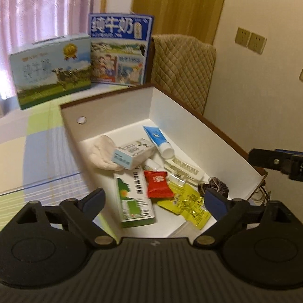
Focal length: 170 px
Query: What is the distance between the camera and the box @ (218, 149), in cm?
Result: Its depth is about 32.8 cm.
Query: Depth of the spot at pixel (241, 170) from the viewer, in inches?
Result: Roughly 11.6 in.
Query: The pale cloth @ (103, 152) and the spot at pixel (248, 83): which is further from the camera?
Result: The spot at pixel (248, 83) is further away.
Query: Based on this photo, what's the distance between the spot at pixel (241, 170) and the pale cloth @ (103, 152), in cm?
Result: Looks like 26.1 cm.
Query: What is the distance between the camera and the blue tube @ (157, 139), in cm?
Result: It's 40.3 cm away.
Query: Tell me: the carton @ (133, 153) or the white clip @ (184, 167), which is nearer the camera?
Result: Closer: the carton
